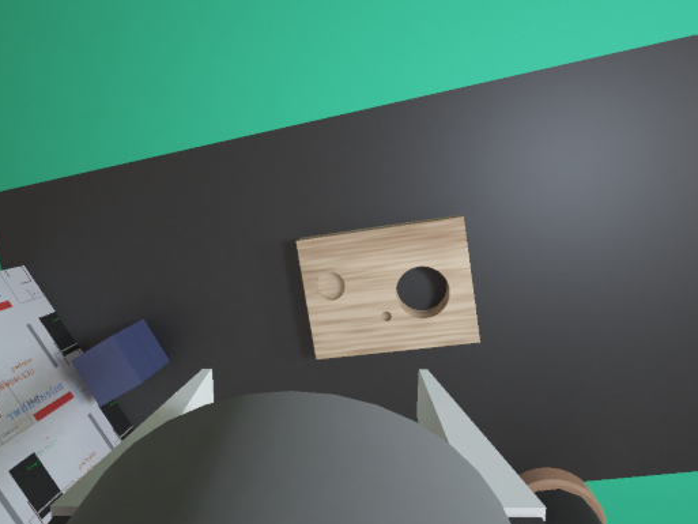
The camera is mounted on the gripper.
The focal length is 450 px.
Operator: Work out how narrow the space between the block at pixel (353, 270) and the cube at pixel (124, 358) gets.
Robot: Approximately 15.8 cm
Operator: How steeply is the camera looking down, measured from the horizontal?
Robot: Approximately 78°
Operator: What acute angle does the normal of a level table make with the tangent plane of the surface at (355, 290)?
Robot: Approximately 90°
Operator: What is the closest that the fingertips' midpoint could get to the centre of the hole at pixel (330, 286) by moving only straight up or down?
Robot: Approximately 4.2 cm
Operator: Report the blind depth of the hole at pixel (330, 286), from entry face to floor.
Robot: Approximately 0.8 cm
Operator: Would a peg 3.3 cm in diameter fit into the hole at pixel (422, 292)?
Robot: Yes
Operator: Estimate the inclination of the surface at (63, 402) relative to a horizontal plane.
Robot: Approximately 90°
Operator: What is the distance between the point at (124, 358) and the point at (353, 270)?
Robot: Approximately 22.4 cm
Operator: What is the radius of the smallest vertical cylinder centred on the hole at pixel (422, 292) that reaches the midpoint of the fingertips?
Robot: Approximately 5.5 cm
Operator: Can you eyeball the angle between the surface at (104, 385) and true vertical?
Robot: Approximately 90°
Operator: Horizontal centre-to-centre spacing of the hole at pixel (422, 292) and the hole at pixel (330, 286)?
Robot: Approximately 8.1 cm
